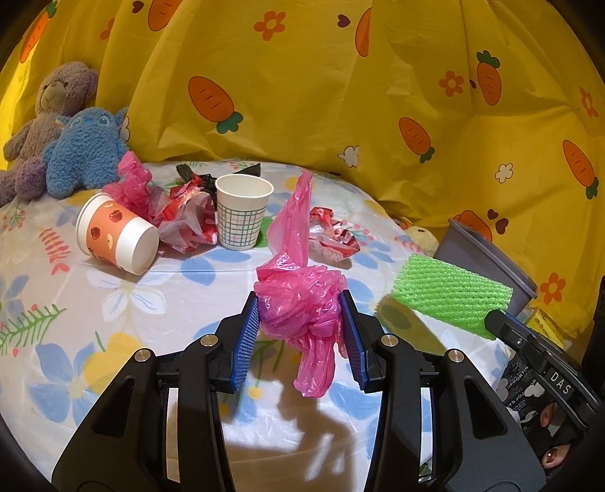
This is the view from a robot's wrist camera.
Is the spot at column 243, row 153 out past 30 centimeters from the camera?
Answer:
yes
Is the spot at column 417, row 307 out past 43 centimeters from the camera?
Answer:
no
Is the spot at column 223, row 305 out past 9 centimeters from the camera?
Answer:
yes
